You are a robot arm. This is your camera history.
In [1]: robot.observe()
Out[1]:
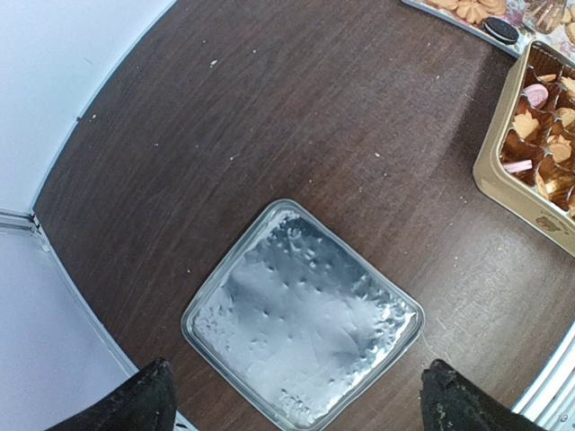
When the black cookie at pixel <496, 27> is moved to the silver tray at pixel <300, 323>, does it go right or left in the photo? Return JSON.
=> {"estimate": "left"}
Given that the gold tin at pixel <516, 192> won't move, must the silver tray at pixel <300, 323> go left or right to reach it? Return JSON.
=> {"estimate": "right"}
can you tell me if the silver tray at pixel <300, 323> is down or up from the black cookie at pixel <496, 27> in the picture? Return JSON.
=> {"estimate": "down"}
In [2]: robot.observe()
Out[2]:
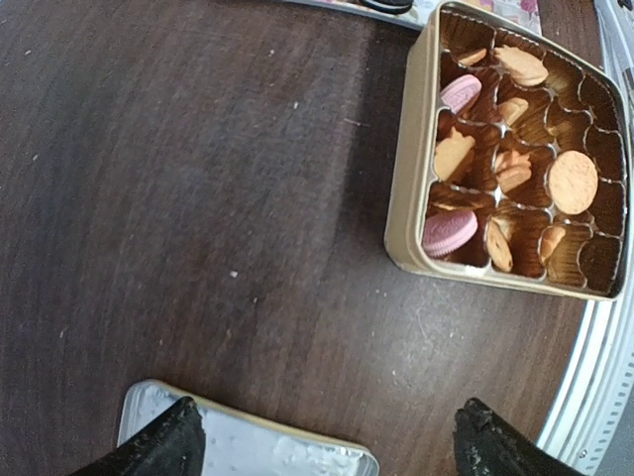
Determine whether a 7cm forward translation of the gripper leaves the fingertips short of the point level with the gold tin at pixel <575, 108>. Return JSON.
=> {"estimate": true}
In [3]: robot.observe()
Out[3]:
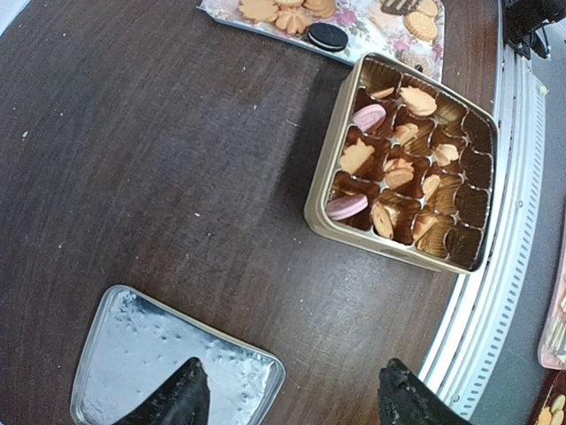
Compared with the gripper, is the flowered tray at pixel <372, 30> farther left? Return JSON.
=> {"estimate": false}
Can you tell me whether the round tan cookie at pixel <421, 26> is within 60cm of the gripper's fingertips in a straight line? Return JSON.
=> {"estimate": true}
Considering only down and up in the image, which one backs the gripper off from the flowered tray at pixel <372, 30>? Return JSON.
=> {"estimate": "down"}
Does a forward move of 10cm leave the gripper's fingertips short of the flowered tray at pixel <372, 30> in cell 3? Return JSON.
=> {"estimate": true}
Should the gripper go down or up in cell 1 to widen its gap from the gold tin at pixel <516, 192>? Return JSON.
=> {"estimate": "down"}
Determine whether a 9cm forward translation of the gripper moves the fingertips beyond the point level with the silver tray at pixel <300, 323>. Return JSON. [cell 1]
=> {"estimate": false}
